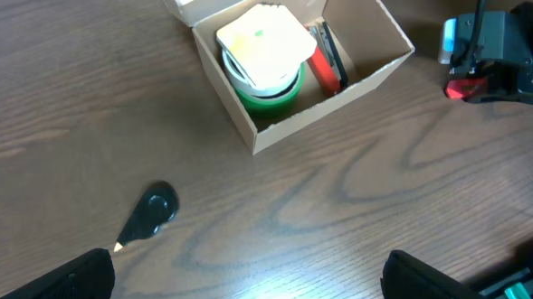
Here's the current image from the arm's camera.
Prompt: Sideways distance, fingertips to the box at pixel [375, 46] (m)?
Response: Best guess: 0.154 m to the right.

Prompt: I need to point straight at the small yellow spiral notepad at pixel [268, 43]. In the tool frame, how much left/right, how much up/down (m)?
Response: Shift 0.024 m to the right and 0.050 m up.

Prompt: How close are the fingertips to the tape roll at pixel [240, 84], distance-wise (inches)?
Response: 9.8 in away.

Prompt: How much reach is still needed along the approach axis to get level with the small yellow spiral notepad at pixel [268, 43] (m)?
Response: 0.258 m from the fingertips.

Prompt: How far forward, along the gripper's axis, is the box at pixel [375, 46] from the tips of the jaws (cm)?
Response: The box at pixel [375, 46] is 30.2 cm ahead.

